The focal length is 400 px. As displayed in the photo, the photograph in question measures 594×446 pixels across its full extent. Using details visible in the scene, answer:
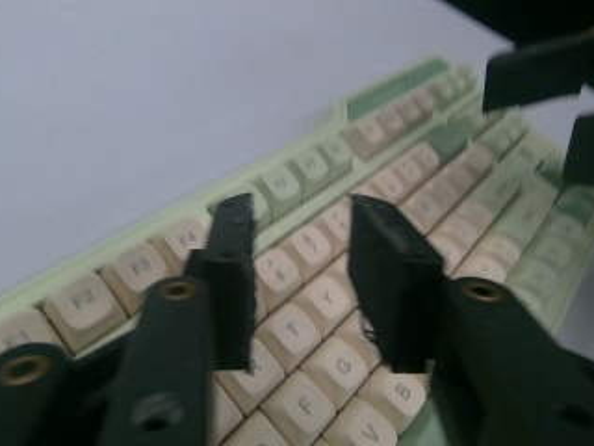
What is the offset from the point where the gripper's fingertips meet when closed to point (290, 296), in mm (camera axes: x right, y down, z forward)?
(-2, 24, 32)

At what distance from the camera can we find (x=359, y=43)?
34.7 centimetres

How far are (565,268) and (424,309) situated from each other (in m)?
0.167

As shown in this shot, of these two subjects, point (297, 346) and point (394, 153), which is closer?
point (297, 346)

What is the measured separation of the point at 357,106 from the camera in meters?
0.227

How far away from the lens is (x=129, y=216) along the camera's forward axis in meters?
0.177

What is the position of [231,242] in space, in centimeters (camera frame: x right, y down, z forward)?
(-1.4, 0.4, 8.4)

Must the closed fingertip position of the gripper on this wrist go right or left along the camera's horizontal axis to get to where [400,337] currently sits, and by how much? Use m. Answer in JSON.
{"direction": "right", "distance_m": 0.020}

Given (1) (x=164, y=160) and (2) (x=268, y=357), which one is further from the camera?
(1) (x=164, y=160)

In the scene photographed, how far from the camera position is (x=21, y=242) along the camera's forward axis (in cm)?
15.3

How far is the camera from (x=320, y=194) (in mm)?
178

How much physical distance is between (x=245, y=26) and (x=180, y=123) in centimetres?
13.3

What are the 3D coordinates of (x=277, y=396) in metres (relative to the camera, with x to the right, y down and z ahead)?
(-0.006, 0.052, 0.121)

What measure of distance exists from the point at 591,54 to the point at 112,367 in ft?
0.678

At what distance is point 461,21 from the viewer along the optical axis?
1.473 ft

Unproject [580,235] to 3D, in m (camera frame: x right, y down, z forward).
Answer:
(0.145, 0.006, 0.220)

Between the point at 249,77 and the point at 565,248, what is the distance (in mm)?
207

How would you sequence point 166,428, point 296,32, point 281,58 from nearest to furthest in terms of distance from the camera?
point 166,428 < point 281,58 < point 296,32

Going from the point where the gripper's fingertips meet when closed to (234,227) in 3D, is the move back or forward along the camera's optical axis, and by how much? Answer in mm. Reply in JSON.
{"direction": "back", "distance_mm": 22}

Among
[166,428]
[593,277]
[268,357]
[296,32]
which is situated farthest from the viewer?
[296,32]

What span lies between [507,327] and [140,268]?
0.326ft

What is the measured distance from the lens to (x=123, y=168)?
19.2cm

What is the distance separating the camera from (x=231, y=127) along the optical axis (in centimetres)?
23.4

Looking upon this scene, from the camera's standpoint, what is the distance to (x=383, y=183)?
0.188m

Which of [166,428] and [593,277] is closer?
[166,428]

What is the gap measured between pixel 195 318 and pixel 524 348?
0.050m

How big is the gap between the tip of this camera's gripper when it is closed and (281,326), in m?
0.038
